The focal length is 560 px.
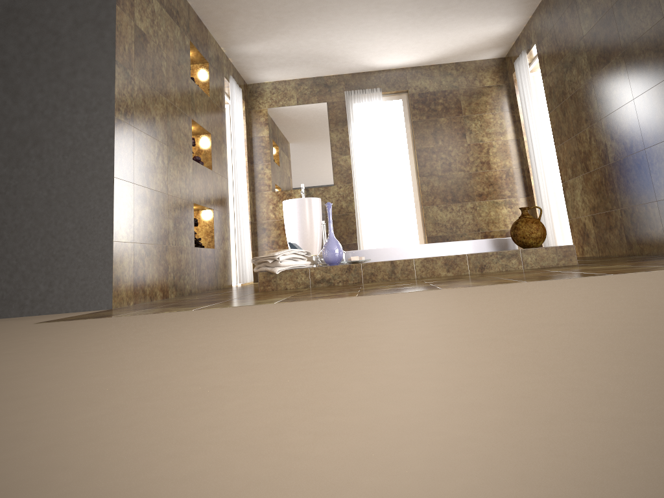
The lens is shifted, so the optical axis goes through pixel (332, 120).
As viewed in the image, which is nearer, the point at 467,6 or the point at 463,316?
the point at 463,316

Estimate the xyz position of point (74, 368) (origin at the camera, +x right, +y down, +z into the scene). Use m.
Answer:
(-0.43, 0.42, 0.94)

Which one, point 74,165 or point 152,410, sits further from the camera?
point 74,165

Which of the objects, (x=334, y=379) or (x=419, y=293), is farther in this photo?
(x=419, y=293)

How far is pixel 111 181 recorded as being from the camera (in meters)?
3.17

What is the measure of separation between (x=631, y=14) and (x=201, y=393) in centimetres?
401

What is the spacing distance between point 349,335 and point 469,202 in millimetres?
5942

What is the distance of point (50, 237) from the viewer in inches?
123

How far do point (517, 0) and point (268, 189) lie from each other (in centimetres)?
361

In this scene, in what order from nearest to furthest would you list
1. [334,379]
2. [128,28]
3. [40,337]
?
[334,379], [40,337], [128,28]

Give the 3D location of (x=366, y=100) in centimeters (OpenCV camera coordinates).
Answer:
(43, -25, 714)

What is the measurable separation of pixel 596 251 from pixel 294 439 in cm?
506

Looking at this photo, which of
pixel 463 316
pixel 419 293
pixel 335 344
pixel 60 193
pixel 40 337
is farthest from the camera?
pixel 60 193

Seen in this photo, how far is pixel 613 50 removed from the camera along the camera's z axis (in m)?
4.16

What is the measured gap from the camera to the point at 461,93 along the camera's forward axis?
23.2 ft

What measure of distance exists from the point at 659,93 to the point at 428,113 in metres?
3.58

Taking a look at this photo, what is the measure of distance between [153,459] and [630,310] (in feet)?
3.11

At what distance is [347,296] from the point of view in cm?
226

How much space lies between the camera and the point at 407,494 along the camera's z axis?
32 centimetres

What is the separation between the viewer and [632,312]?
1037mm

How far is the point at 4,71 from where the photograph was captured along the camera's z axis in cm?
339

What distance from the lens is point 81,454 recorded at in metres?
0.46

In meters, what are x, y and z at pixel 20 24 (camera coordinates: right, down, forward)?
(-1.92, -0.59, 3.46)
